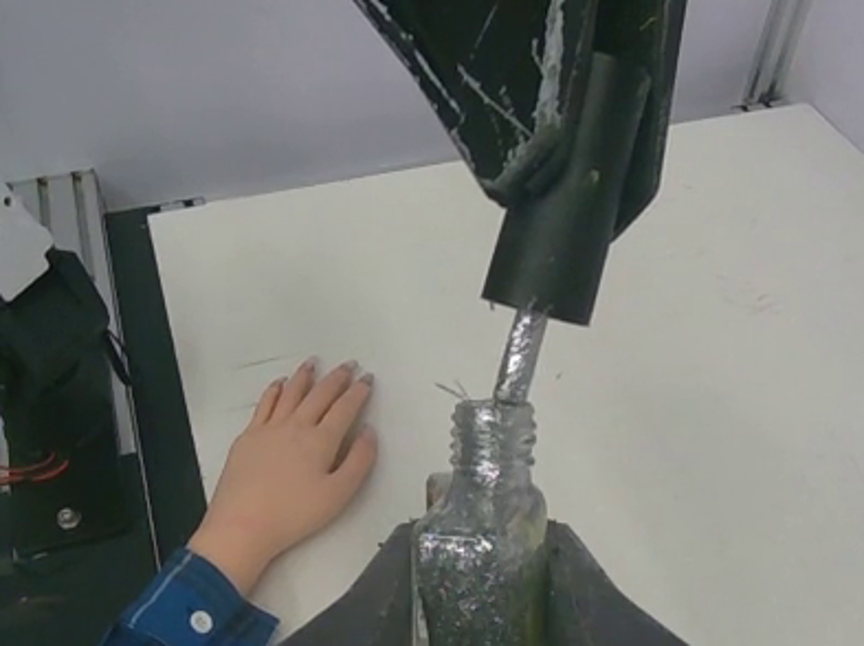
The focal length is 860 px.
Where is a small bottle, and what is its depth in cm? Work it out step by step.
Location: (478, 543)
Edges: (414, 567), (544, 567)
Span in the image = 544 - 414 = 130 px
Real span ~ 1.8 cm
Distance from the camera = focal length * real span / span in the image = 860 * 1.8 / 130 = 11.9 cm
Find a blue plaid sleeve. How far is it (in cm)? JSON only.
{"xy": [190, 633], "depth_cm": 45.2}
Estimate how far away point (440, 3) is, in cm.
12.8
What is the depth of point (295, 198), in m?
0.772
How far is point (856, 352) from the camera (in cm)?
69.4
